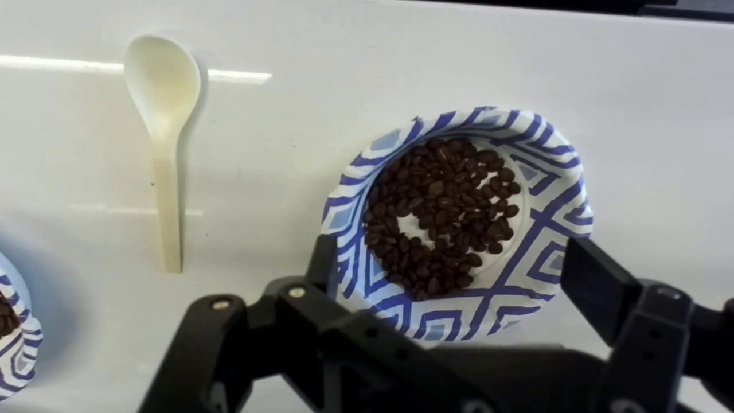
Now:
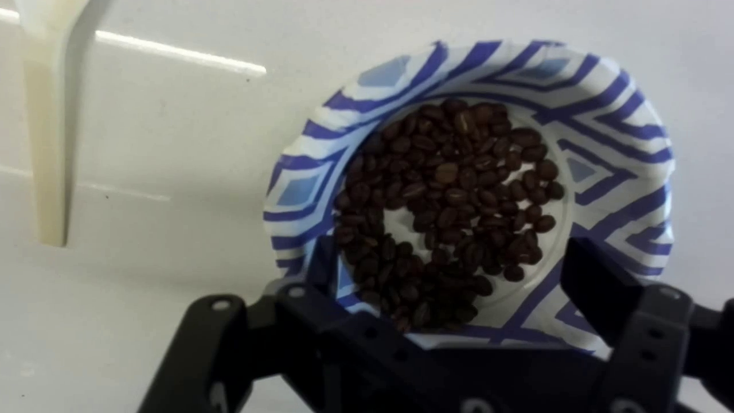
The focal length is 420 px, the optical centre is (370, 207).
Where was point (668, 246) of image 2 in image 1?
[590, 219]
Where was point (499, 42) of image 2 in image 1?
[454, 112]
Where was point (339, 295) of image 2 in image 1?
[374, 281]
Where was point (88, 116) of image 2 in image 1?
[191, 185]
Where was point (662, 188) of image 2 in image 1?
[577, 183]
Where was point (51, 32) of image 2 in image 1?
[166, 138]
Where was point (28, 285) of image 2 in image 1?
[158, 303]
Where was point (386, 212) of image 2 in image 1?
[399, 219]
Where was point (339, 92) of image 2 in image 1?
[359, 155]
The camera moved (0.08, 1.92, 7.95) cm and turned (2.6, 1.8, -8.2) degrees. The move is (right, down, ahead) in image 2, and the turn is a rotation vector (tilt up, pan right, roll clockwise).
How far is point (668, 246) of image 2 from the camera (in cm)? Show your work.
Same point in image 1: (590, 219)
Lens distortion: small
Without the rotation = (590, 219) rotated by (-2.6, -1.8, 8.2) degrees = (569, 268)
Shift in x = 569 - 668 = -99 px
Pixels from centre = 569 - 370 = 199 px
Depth = (focal length · move right - pixels from centre · move ahead) / shift = (420 · 0.08 - 199 · 7.95) / (-99) = (33.6 - 1582.05) / (-99) = -1548.45 / (-99) = 15.6 cm
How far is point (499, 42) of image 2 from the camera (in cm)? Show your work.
Same point in image 1: (454, 112)
Lens distortion: small
Without the rotation = (454, 112) rotated by (-2.6, -1.8, 8.2) degrees = (451, 144)
Shift in y = 144 - 42 = 102 px
Pixels from centre = 144 - 207 = -63 px
Depth = (focal length · move down - pixels from centre · move ahead) / shift = (420 · 1.92 - (-63) · 7.95) / 102 = (806.4 - (-500.85)) / 102 = 1307.25 / 102 = 12.8 cm
